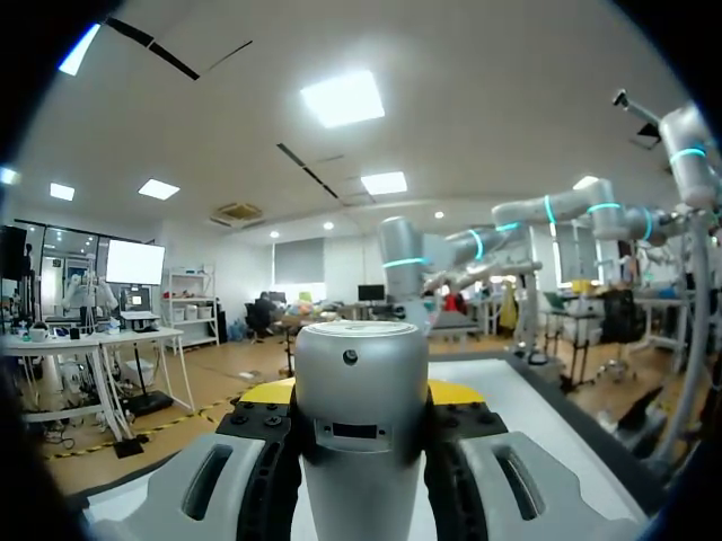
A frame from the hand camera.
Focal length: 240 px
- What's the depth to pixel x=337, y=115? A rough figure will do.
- 176 cm
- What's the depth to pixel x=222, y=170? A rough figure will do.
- 246 cm
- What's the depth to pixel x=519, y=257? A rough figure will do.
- 204 cm
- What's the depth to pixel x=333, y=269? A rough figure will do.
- 526 cm
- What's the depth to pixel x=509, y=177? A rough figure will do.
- 295 cm
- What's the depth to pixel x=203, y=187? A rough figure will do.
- 274 cm
